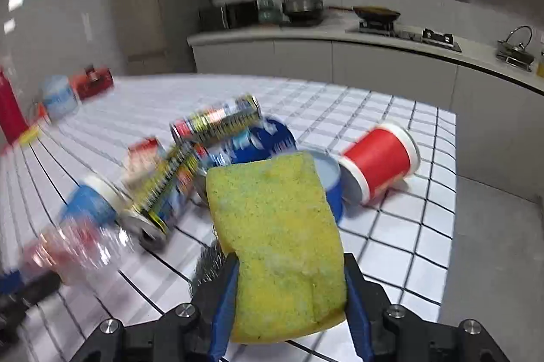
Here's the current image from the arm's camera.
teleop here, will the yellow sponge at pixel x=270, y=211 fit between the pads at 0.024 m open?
No.
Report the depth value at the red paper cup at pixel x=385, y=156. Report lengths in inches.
About 9.5 in.
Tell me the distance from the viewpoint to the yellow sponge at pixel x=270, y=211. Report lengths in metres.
About 0.122 m.
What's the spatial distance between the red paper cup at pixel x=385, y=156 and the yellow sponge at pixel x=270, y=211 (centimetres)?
About 16.1 cm.
